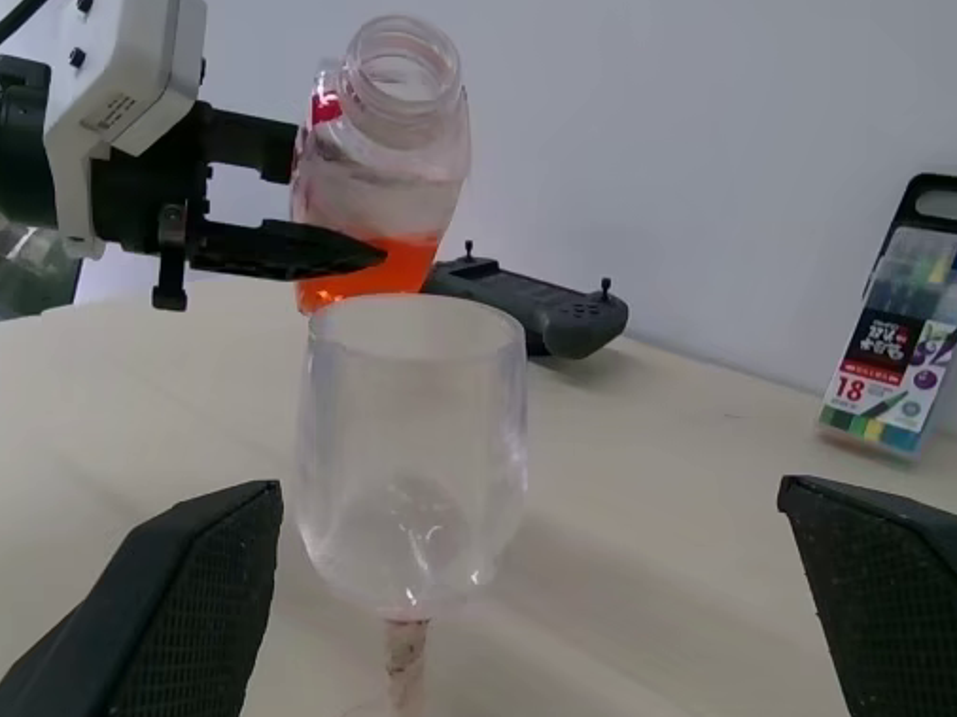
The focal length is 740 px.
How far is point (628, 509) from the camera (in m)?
0.43
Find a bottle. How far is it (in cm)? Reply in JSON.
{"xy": [384, 140], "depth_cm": 24.7}
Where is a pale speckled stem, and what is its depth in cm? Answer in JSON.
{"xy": [405, 636], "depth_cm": 22.8}
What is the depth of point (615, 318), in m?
0.59
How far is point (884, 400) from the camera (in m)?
0.49
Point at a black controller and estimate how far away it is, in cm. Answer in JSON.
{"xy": [570, 324], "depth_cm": 57.0}
